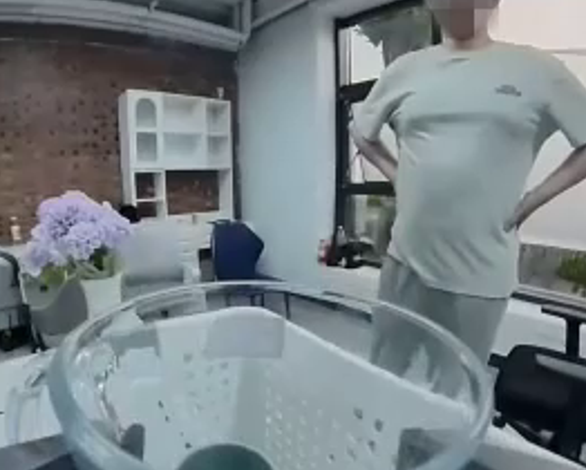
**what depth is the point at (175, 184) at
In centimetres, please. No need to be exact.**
The depth is 314 cm.

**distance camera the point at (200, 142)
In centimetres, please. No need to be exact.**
Somewhere near 304 cm.

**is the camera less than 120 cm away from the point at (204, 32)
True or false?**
false

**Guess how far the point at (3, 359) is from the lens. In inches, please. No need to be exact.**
Looks like 74 in.

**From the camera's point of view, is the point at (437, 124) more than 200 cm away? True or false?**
false

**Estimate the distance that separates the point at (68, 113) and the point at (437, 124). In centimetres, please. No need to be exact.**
Roughly 285 cm in a straight line.

